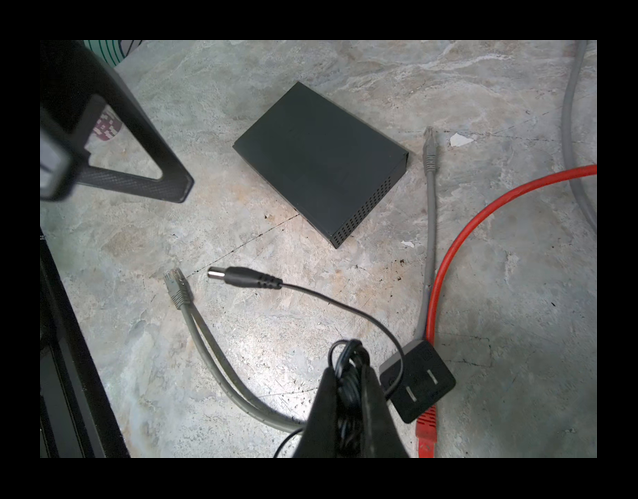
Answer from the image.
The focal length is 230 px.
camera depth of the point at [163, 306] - 26 cm
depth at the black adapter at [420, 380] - 12 cm
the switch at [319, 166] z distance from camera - 22 cm
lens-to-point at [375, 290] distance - 20 cm
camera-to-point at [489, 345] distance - 16 cm
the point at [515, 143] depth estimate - 19 cm
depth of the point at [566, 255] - 16 cm
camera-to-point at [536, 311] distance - 15 cm
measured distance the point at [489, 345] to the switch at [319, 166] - 20 cm
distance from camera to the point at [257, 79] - 33 cm
